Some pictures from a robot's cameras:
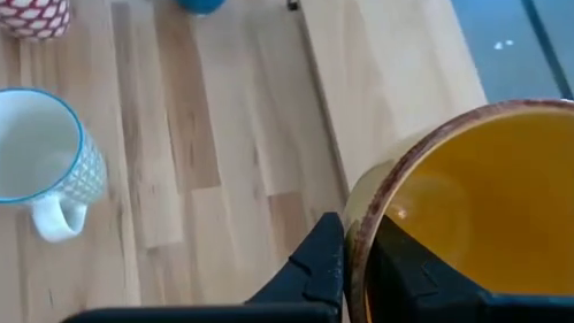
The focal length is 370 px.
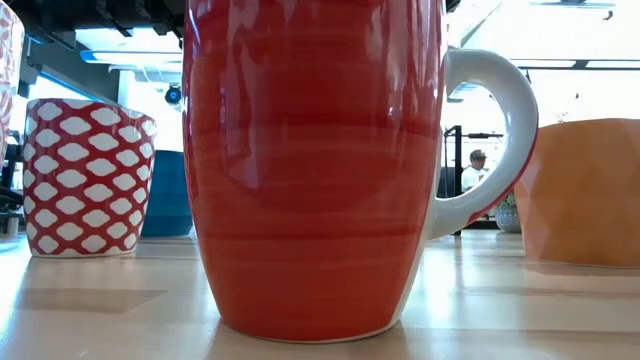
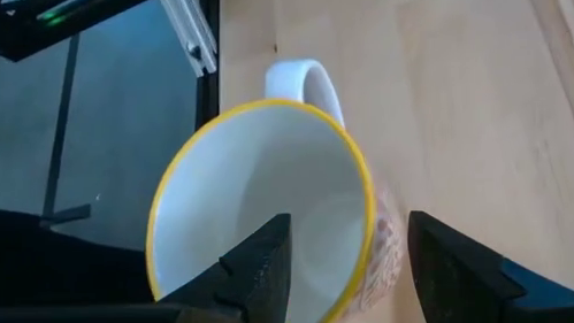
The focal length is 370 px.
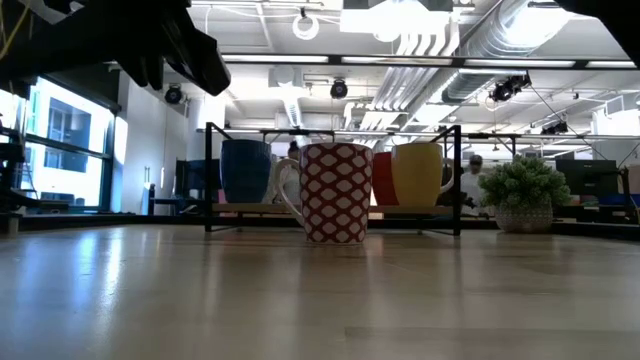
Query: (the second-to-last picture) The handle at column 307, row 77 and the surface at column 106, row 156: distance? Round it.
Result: ~174 cm.
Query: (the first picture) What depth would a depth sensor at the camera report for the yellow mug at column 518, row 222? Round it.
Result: ~13 cm.
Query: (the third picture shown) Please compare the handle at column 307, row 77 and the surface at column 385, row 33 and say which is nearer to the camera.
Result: The handle at column 307, row 77.
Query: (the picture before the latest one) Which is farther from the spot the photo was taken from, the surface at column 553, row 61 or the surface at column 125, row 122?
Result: The surface at column 125, row 122.
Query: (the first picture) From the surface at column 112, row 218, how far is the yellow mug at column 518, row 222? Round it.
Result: ~35 cm.
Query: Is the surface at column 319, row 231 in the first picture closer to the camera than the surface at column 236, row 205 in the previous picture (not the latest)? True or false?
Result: True.
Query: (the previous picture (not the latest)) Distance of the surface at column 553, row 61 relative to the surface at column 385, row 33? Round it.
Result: ~10 cm.
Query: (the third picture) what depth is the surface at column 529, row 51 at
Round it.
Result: ~19 cm.
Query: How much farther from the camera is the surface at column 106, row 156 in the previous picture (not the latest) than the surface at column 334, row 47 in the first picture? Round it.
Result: 128 cm.
